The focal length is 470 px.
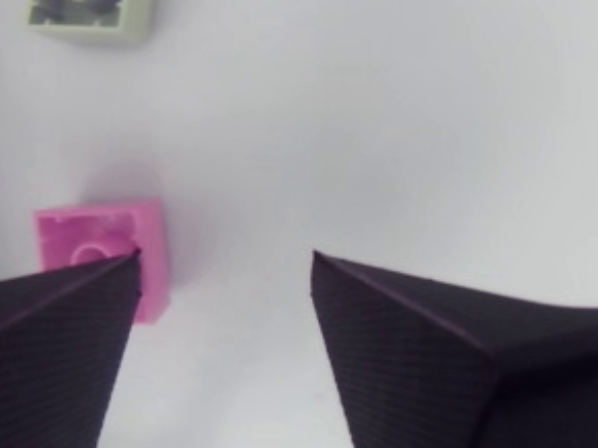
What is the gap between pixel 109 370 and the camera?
10.1 cm

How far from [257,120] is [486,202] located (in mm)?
72

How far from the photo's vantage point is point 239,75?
127mm

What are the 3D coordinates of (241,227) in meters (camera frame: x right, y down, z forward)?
(-0.016, 0.001, 0.134)

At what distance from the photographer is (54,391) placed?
0.232ft

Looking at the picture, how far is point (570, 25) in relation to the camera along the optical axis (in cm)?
12.3

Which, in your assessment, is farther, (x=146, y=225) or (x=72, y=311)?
(x=146, y=225)

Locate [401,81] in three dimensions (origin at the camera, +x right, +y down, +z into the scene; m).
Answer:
(0.030, -0.040, 0.127)

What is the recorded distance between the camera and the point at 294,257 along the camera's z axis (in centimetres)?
13.5

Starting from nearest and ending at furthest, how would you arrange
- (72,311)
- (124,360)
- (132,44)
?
(72,311), (132,44), (124,360)

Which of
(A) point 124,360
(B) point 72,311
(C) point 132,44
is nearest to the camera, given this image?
(B) point 72,311

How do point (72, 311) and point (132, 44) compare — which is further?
point (132, 44)

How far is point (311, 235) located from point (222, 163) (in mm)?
33

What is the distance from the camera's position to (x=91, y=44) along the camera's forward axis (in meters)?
0.13

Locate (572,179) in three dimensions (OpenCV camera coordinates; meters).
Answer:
(0.088, -0.010, 0.131)

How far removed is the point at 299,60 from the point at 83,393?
102mm

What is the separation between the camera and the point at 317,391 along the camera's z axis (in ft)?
0.47

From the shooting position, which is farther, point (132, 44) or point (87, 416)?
point (132, 44)

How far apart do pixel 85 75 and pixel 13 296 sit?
3.38 inches

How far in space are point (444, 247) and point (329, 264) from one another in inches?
1.67

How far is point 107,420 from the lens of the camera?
0.480 ft

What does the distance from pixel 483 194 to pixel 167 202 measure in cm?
9.4

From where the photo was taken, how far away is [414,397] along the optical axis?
74 mm
